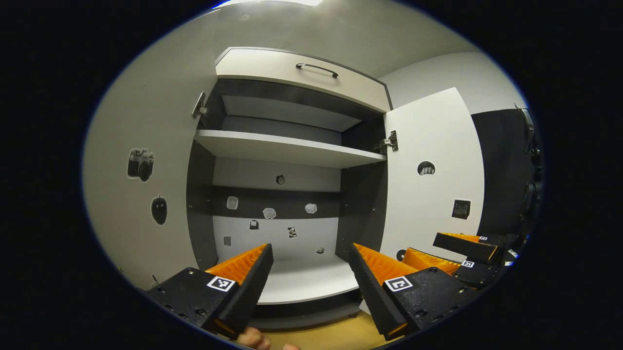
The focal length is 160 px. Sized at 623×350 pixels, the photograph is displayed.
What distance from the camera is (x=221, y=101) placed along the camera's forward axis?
13.28 inches

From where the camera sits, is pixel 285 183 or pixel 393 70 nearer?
pixel 285 183

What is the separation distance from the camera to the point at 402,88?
1411 mm

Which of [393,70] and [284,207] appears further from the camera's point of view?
[393,70]

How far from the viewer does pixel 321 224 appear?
0.562m

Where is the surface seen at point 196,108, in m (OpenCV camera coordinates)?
(-0.199, -0.135, 0.188)

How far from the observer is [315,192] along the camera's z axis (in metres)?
0.564

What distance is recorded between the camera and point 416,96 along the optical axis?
1254mm

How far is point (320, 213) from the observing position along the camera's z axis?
564mm

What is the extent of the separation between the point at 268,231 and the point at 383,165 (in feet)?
1.455

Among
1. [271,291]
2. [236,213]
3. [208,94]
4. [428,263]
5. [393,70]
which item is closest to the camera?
[428,263]

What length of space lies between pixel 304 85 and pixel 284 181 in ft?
1.176

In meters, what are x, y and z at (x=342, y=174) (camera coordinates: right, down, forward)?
(0.112, -0.010, 0.569)

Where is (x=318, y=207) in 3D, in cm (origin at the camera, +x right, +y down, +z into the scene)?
(2.2, 12.7, 56.3)

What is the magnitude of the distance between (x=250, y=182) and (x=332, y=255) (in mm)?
456

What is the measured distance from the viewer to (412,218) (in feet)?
0.904

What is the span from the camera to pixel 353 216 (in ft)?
1.572

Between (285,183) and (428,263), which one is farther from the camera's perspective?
(285,183)

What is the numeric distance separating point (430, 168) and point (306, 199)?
41.8cm

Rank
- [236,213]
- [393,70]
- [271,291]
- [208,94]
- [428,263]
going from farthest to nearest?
1. [393,70]
2. [236,213]
3. [271,291]
4. [208,94]
5. [428,263]

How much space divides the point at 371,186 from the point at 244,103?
1.518 ft

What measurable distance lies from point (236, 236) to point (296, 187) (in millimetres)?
296

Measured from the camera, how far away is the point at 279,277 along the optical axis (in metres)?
0.406
